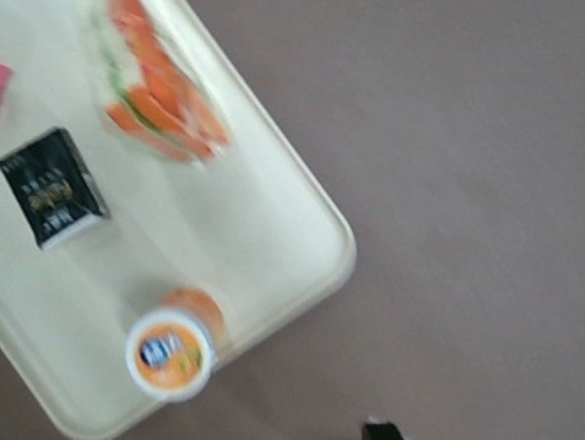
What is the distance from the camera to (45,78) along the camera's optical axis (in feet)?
1.60

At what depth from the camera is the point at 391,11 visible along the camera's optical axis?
18.95 inches

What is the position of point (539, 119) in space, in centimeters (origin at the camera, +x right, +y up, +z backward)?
(16.9, 7.0, -48.8)

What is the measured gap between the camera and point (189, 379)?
42.4 centimetres

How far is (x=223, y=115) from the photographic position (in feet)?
1.60

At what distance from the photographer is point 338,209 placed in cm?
49.5

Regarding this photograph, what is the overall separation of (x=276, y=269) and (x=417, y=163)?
0.12m

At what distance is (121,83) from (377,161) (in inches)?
7.36

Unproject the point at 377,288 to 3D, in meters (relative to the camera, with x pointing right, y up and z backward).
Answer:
(0.059, -0.049, -0.500)

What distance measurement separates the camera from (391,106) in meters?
0.49

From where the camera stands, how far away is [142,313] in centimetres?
50.2

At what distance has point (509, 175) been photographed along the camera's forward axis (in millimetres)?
491

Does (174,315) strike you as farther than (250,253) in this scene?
No

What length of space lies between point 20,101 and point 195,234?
16.5cm

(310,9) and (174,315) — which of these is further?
(310,9)

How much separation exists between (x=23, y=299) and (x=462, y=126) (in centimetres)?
34.6

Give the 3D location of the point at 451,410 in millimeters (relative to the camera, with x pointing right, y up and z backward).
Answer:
(112, -136, -508)

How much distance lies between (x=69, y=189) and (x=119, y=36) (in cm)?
11.3

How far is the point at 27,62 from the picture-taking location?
1.593 feet

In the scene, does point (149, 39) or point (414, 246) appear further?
point (414, 246)
